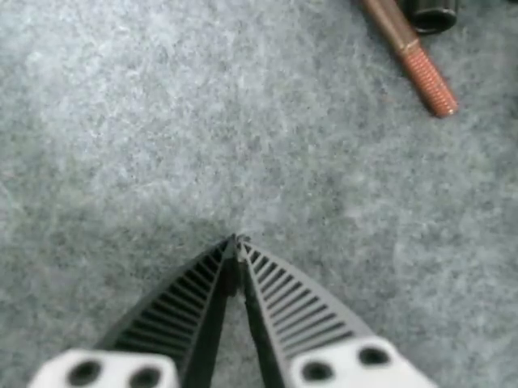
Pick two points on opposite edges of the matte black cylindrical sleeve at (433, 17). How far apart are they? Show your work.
Physical size ~ 1.7 cm
Edges: (407, 17), (456, 17)
Apparent size = 456 - 407 = 49 px
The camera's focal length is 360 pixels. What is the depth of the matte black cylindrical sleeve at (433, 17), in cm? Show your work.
Depth = focal length * physical size / apparent size = 360 * 1.7 / 49 = 12.5 cm
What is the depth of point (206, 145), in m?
0.136
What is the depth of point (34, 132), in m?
0.136
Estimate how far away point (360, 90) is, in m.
0.138
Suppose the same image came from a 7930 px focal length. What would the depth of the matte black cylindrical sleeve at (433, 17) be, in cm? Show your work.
Depth = focal length * physical size / apparent size = 7930 * 1.7 / 49 = 275.1 cm
